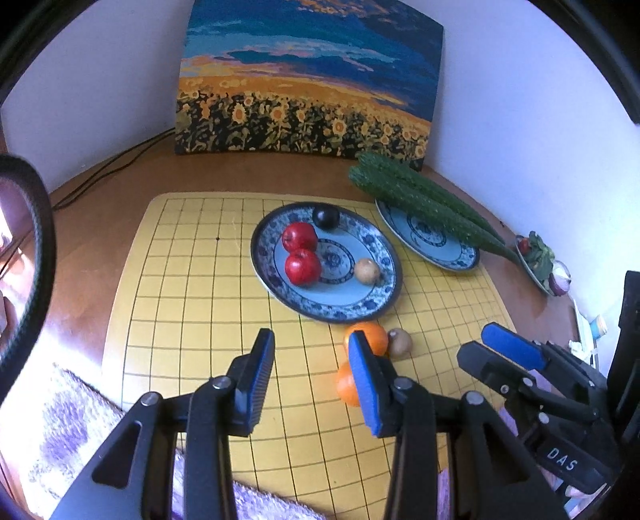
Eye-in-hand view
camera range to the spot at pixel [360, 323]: 176 mm
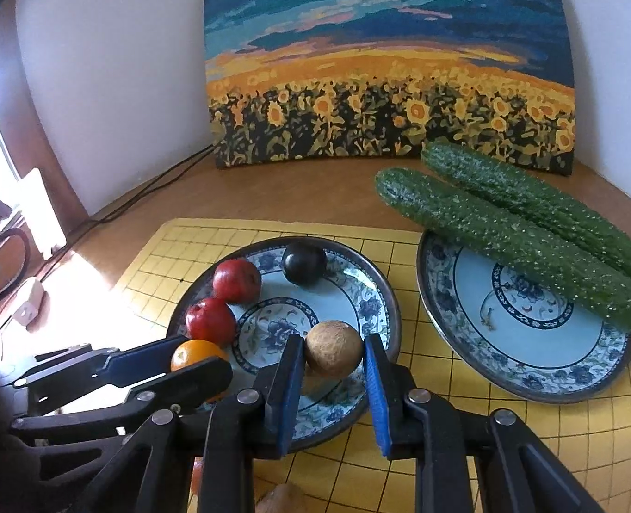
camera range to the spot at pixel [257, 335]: 169 mm
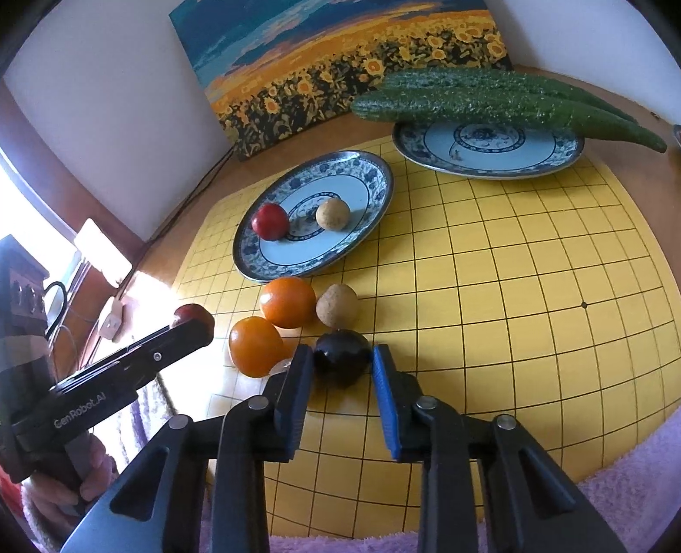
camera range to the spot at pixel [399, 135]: 215 mm
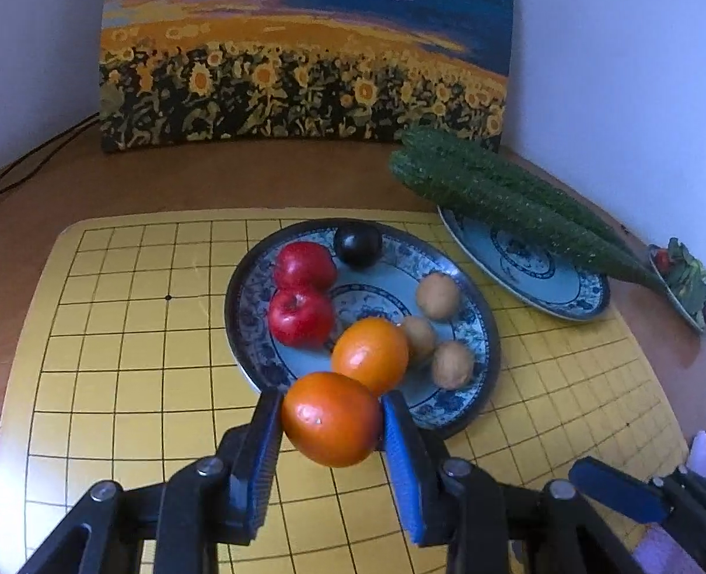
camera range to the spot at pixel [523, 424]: 172 mm
